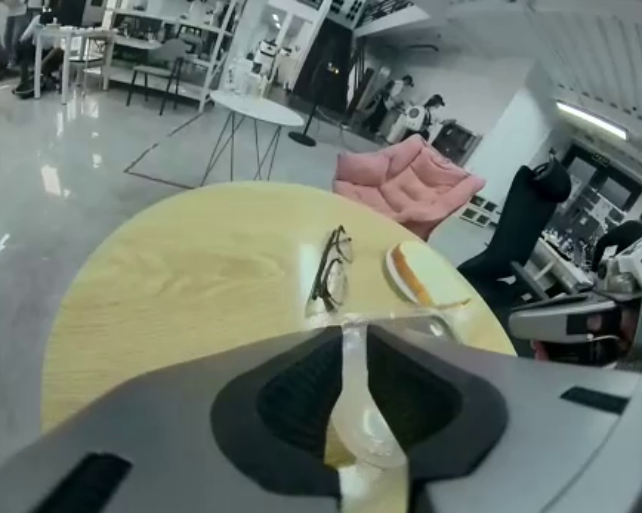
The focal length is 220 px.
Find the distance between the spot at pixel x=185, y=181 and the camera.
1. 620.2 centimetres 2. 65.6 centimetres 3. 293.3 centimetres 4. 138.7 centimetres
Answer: 4
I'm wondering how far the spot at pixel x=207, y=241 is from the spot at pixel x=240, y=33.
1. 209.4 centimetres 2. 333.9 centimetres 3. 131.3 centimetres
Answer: 2
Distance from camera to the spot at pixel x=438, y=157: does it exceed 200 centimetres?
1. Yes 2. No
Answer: 2
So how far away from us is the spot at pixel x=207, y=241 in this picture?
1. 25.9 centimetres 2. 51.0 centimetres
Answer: 1
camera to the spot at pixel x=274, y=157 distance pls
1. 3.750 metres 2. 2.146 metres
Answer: 2
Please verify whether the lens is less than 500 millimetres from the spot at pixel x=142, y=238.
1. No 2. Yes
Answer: 2
